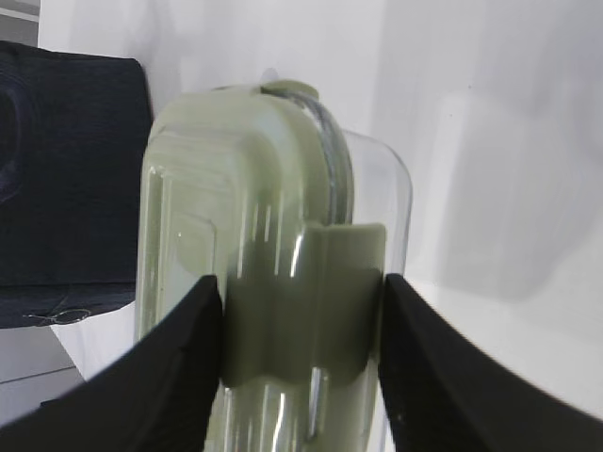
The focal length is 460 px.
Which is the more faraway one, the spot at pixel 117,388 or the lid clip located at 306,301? the lid clip located at 306,301
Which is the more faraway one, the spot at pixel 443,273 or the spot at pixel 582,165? the spot at pixel 443,273
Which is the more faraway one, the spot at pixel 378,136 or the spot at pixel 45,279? the spot at pixel 45,279
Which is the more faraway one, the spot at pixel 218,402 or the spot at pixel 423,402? the spot at pixel 218,402
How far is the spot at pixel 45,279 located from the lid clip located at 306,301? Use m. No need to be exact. 0.32 meters
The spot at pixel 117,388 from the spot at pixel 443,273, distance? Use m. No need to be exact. 0.18 meters
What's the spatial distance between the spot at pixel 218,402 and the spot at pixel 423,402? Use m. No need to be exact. 0.06 meters
